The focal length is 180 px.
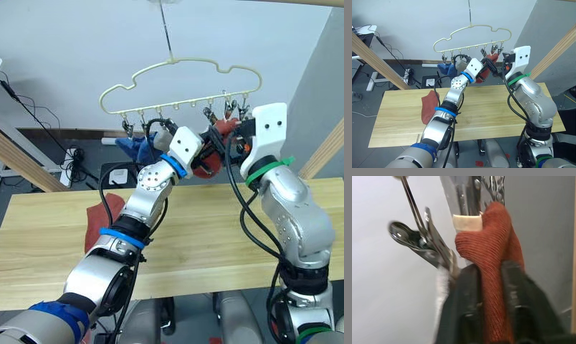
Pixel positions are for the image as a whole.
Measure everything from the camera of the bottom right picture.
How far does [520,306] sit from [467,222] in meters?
0.06

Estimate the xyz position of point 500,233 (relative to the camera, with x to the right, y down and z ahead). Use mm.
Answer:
(21, -15, 100)

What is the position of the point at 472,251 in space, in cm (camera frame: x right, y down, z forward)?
(0.4, -0.4, 9.0)

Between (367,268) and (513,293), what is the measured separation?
68.4 cm

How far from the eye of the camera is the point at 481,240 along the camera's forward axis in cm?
9.3

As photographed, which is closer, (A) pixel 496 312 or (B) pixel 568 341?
(B) pixel 568 341

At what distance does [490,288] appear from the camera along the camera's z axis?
3.23 inches

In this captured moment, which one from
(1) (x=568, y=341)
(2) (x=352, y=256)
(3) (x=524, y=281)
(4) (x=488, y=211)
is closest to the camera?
(1) (x=568, y=341)

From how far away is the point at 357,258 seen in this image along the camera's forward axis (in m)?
0.62

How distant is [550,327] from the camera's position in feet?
0.20

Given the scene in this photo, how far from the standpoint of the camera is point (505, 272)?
0.08 m

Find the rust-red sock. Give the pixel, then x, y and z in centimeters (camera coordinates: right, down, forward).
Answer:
(493, 268), at (1.5, 0.4, 8.6)

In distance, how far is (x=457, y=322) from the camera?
0.07 m

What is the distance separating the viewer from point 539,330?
2.33 inches

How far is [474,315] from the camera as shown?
69mm

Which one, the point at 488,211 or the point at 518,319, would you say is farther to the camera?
the point at 488,211

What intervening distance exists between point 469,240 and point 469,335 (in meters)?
0.05
